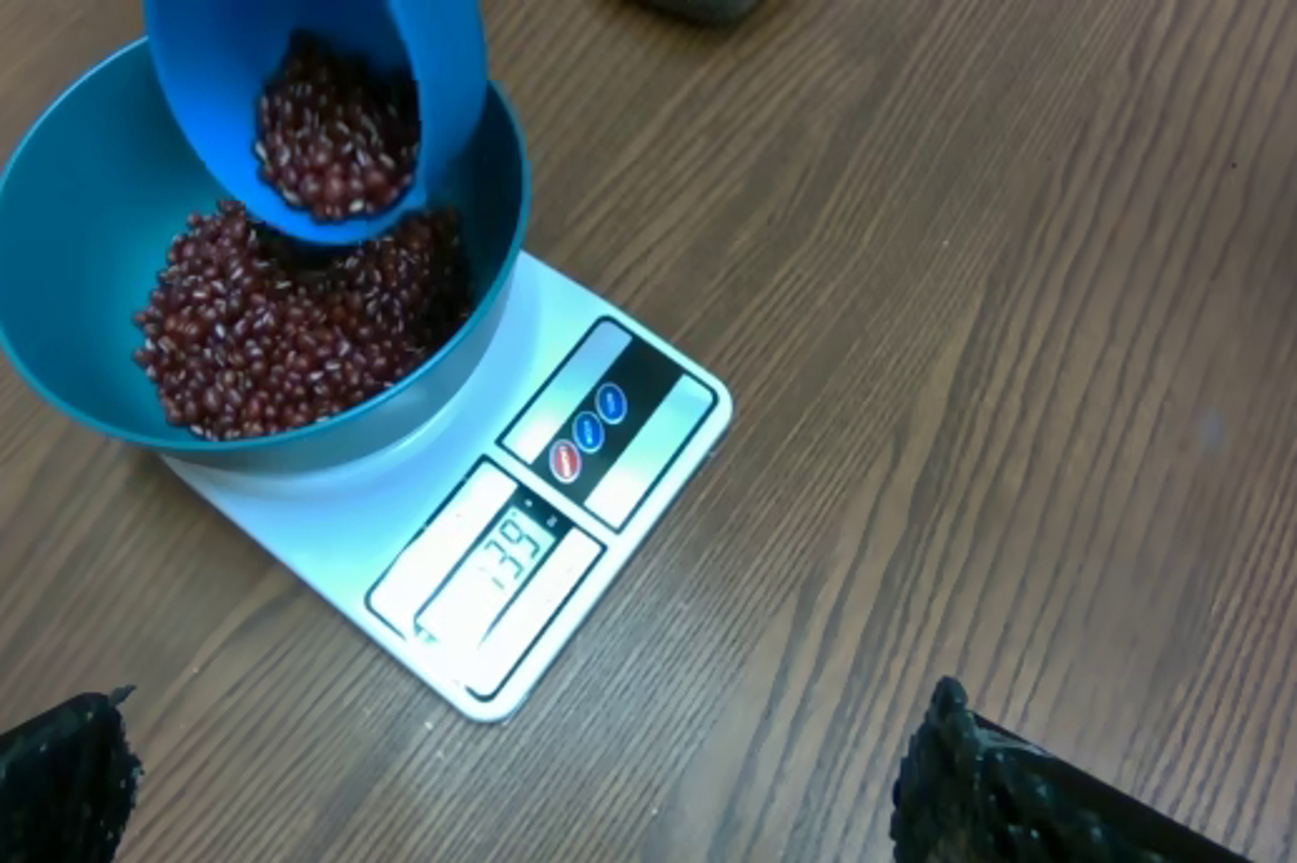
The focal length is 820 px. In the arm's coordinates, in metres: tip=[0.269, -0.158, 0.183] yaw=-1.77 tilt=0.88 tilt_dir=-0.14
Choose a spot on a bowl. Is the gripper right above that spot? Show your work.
Bowl: at (53, 352)
Spot straight below the gripper: (567, 790)
Gap right in the image ≈ -0.153 m
Gap up in the image ≈ 0.120 m
Image right, in the arm's axes = (cos(yaw), sin(yaw)) = (cos(-1.77), sin(-1.77)) = (-0.198, -0.980)
Image up, in the arm's axes = (-sin(yaw), cos(yaw)) = (0.980, -0.198)
Move = gap right × image right + gap up × image up = -0.153 × (-0.198, -0.980) + 0.120 × (0.980, -0.198) = (0.148, 0.126) m
Goal = tip + move = (0.269, -0.158) + (0.148, 0.126) = (0.417, -0.032) m
Length of the move = √(0.148² + 0.126²) = 0.194 m
Lined up (within 0.02 m)? 0.194 ≥ 0.02, so no
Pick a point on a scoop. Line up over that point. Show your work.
Scoop: at (327, 74)
Spot straight below the gripper: (567, 790)
Gap right in the image ≈ -0.066 m
Gap up in the image ≈ 0.194 m
Image right, in the arm's axes = (cos(yaw), sin(yaw)) = (cos(-1.77), sin(-1.77)) = (-0.198, -0.980)
Image up, in the arm's axes = (-sin(yaw), cos(yaw)) = (0.980, -0.198)
Move = gap right × image right + gap up × image up = -0.066 × (-0.198, -0.980) + 0.194 × (0.980, -0.198) = (0.203, 0.026) m
Goal = tip + move = (0.269, -0.158) + (0.203, 0.026) = (0.472, -0.132) m
Length of the move = √(0.203² + 0.026²) = 0.205 m
Lined up before moving (within 0.02 m)? 0.205 ≥ 0.02, so no
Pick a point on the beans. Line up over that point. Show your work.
Beans: at (302, 317)
Spot straight below the gripper: (567, 790)
Gap right in the image ≈ -0.087 m
Gap up in the image ≈ 0.147 m
Image right, in the arm's axes = (cos(yaw), sin(yaw)) = (cos(-1.77), sin(-1.77)) = (-0.198, -0.980)
Image up, in the arm's axes = (-sin(yaw), cos(yaw)) = (0.980, -0.198)
Move = gap right × image right + gap up × image up = -0.087 × (-0.198, -0.980) + 0.147 × (0.980, -0.198) = (0.161, 0.056) m
Goal = tip + move = (0.269, -0.158) + (0.161, 0.056) = (0.430, -0.102) m
Length of the move = √(0.161² + 0.056²) = 0.170 m
Lined up before moving (within 0.02 m)? 0.170 ≥ 0.02, so no
